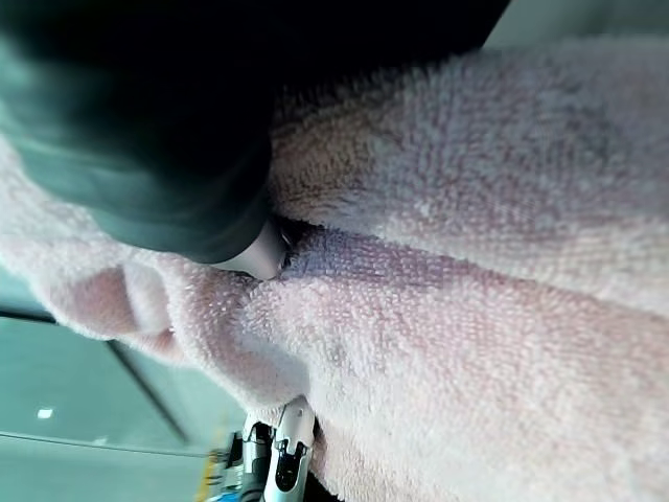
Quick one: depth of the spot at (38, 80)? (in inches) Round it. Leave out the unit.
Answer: 2
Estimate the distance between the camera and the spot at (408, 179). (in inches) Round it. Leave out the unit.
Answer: 4
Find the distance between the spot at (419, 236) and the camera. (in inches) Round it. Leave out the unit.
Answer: 4
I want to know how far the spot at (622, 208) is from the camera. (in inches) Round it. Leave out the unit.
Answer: 3
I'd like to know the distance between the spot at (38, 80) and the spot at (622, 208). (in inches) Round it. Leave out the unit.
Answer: 5
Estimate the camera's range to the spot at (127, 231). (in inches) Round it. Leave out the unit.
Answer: 3
